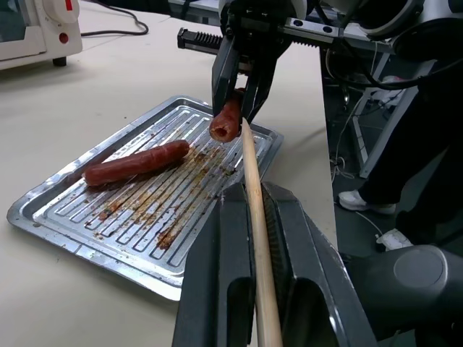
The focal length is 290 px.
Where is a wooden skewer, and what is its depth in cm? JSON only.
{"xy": [269, 332], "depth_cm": 6.1}
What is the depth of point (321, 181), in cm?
25.7
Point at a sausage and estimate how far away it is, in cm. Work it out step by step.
Location: (148, 160)
Opposite edges: (85, 179), (189, 147)
Span in the image = √((189 - 85)² + (179 - 147)²) = 109 px
Physical span ≈ 8.6 cm
Distance from the camera = focal length · physical span / span in the image = 290 · 8.6 / 109 = 22.9 cm
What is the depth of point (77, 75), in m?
0.373
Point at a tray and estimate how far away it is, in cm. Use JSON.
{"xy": [135, 227], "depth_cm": 18.6}
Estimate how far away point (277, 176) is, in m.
0.254
